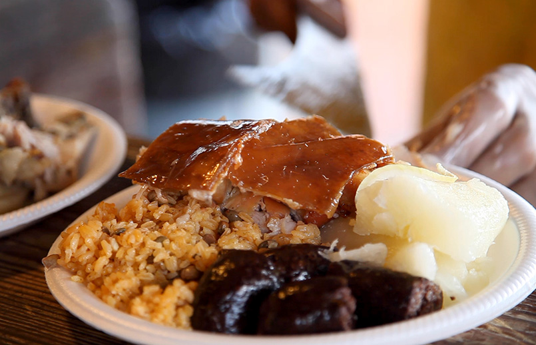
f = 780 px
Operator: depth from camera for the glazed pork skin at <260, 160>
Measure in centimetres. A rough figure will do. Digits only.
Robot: 40
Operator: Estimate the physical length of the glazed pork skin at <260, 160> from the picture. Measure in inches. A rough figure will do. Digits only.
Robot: 5
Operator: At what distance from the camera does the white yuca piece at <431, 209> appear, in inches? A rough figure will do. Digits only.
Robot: 15
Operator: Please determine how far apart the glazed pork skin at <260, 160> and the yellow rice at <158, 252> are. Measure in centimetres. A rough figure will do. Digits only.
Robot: 7
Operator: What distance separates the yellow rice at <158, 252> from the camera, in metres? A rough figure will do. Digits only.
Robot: 0.38
